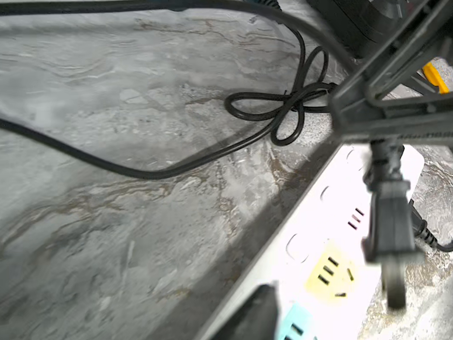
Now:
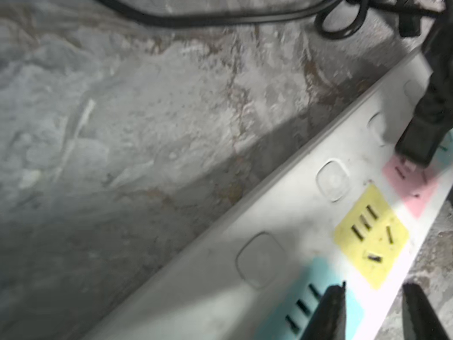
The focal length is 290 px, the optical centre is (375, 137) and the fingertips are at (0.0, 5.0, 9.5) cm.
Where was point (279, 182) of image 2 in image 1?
[260, 259]
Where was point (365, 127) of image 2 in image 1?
[318, 200]
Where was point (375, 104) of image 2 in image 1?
[326, 177]
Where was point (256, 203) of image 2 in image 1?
[246, 278]
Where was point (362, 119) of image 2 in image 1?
[316, 194]
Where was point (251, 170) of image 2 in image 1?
[243, 255]
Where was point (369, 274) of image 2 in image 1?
[337, 307]
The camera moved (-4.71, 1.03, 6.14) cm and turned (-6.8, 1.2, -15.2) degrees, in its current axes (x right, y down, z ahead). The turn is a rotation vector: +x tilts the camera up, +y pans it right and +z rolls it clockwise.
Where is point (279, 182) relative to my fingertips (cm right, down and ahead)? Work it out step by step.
Match in image 1: (260, 259)
Lens distortion: small
Corrected for the turn = (260, 259) rotated by (6.8, -1.2, 15.2) degrees = (234, 188)
Disparity in x = 234 - 279 = -45 px
Pixels from centre = 234 - 375 = -141 px
Depth = (focal length * move right - pixels from centre * move ahead) / disparity = (290 * (-4.71) - (-141) * 6.14) / (-45) = (-1365.9 - (-865.74)) / (-45) = -500.16 / (-45) = 11.1 cm
Right of the camera = (x - centre x) * depth / focal length = (279 - 375) * 11.1 / 290 = -3.7 cm
Down from the camera = (y - centre y) * depth / focal length = (182 - 137) * 11.1 / 290 = 1.7 cm
From the fingertips = (right, down, depth) - fingertips = (-3.7, 1.7, 11.1) - (0.0, 5.0, 9.5) = (-3.7, -3.3, 1.6) cm
Is that point where the fingertips would close? no
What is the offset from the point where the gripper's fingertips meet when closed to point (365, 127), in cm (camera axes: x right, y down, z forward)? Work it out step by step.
Match in image 1: (318, 200)
Lens distortion: small
Corrected for the turn = (318, 200) rotated by (6.8, -1.2, 15.2) degrees = (303, 148)
Disparity in x = 303 - 365 = -62 px
Pixels from centre = 303 - 375 = -72 px
Depth = (focal length * move right - pixels from centre * move ahead) / disparity = (290 * (-4.71) - (-72) * 6.14) / (-62) = (-1365.9 - (-442.08)) / (-62) = -923.82 / (-62) = 14.9 cm
Right of the camera = (x - centre x) * depth / focal length = (365 - 375) * 14.9 / 290 = -0.5 cm
Down from the camera = (y - centre y) * depth / focal length = (127 - 137) * 14.9 / 290 = -0.5 cm
From the fingertips = (right, down, depth) - fingertips = (-0.5, -0.5, 14.9) - (0.0, 5.0, 9.5) = (-0.5, -5.5, 5.4) cm
Is that point where the fingertips would close? no
